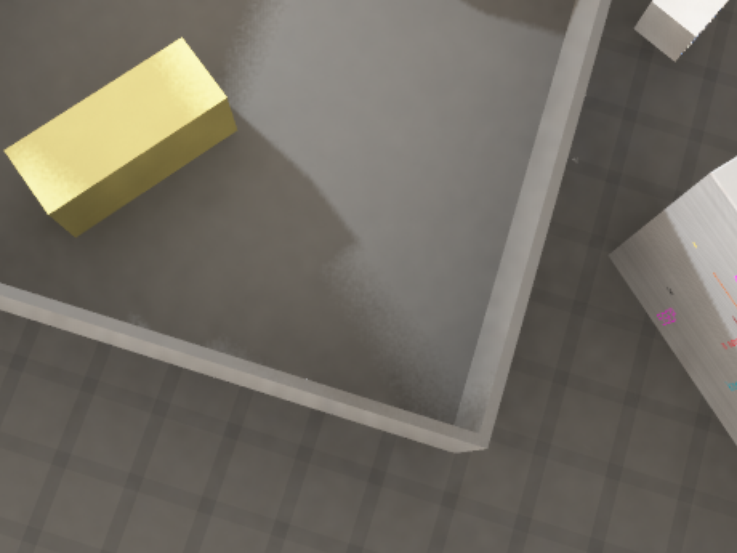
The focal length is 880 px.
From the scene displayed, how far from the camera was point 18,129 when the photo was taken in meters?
0.541

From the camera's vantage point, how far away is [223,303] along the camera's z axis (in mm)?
522

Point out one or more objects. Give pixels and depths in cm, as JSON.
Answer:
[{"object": "block", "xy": [680, 13], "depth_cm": 53.5}]

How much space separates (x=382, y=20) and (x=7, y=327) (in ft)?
0.973

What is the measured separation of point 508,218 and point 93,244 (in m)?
0.250

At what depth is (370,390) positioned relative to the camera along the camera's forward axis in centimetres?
51.3

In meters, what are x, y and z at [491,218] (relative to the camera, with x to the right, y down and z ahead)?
(0.075, -0.035, 0.537)

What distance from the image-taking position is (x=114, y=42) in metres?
0.555

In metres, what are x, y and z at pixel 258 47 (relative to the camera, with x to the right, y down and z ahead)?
(-0.069, -0.145, 0.557)

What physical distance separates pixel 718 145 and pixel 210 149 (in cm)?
31.9

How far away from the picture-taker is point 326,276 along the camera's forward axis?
52.7cm

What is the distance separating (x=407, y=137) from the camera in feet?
1.794

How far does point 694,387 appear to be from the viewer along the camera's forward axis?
52.1cm

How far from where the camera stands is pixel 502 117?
55.1 centimetres
